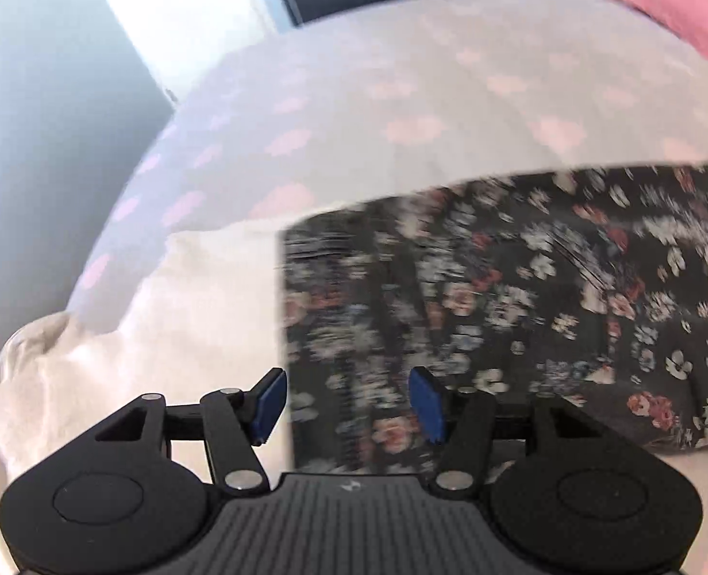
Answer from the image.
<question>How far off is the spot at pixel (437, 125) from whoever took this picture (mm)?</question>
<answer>Approximately 360 millimetres.</answer>
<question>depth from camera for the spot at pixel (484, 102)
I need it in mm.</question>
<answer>367 millimetres from the camera.</answer>
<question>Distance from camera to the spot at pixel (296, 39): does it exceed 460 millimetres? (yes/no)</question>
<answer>yes</answer>
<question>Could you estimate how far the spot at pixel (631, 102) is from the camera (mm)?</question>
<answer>About 314 millimetres from the camera.</answer>
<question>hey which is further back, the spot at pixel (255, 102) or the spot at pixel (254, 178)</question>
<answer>The spot at pixel (255, 102) lies farther out.</answer>
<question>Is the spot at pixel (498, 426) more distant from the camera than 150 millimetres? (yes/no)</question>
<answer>no</answer>
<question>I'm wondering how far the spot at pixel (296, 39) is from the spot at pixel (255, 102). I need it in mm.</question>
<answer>Around 350 millimetres, point to point.</answer>
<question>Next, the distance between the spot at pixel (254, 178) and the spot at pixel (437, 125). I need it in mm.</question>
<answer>approx 216 millimetres</answer>
